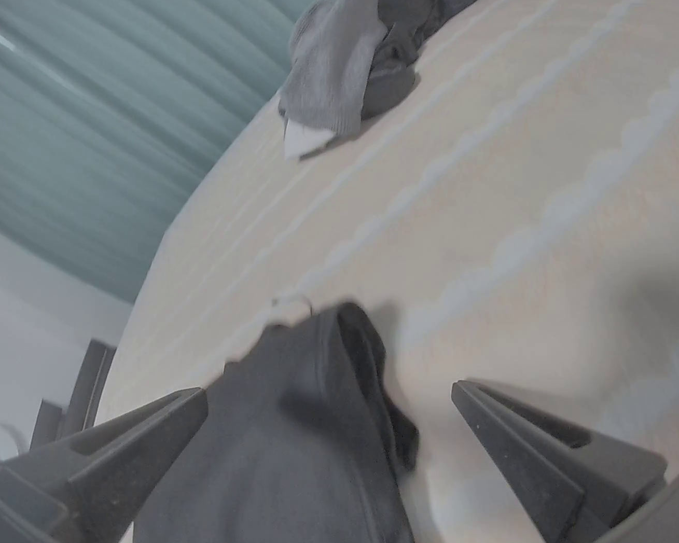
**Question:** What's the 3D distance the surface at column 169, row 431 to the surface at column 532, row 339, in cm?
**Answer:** 12.6

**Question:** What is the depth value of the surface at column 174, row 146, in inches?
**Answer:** 51.5

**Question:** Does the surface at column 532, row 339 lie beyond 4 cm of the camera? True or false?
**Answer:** True

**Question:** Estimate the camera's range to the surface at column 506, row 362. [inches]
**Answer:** 3.5

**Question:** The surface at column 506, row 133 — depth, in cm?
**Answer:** 12.9

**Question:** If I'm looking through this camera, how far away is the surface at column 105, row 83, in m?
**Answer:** 0.928

